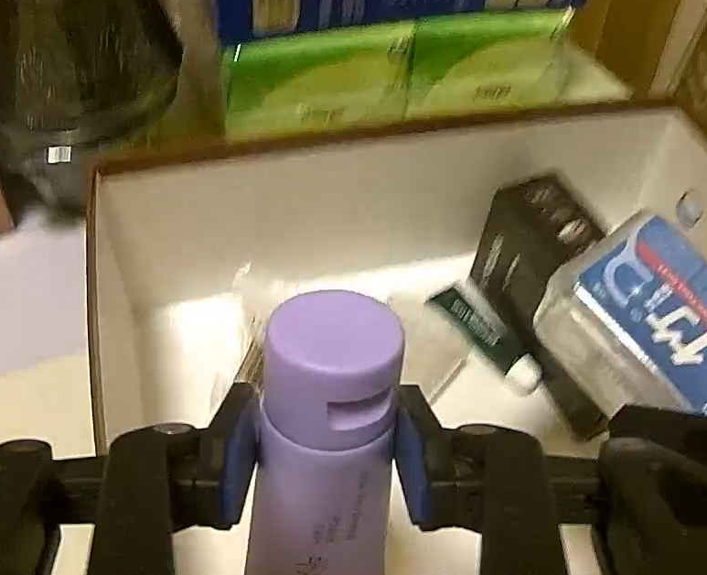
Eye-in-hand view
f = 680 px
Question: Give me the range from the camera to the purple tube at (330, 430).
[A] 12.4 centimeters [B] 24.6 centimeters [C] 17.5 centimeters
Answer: [A]

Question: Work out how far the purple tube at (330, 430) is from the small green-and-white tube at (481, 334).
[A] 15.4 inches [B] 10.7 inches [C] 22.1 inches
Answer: [B]

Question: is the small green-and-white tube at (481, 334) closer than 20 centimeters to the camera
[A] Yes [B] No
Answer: [B]

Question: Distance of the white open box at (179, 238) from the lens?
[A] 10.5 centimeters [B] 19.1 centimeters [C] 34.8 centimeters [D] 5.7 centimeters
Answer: [C]

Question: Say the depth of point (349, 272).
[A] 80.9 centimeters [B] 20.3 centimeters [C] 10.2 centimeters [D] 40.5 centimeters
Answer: [D]

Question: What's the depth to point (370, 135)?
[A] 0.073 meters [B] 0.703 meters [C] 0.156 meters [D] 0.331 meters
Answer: [D]

